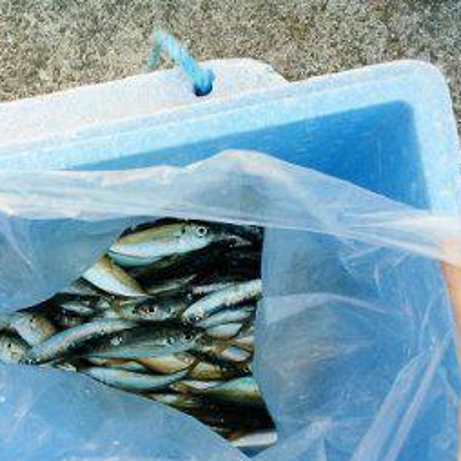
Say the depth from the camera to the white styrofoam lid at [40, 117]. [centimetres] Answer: The white styrofoam lid at [40, 117] sits about 109.7 cm away.
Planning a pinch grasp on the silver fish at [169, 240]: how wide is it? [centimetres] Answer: Close to 2.4 cm.
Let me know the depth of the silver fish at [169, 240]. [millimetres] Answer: Somewhere near 1053 mm.
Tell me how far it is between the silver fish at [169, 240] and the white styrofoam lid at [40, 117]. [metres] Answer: Roughly 0.153 m.
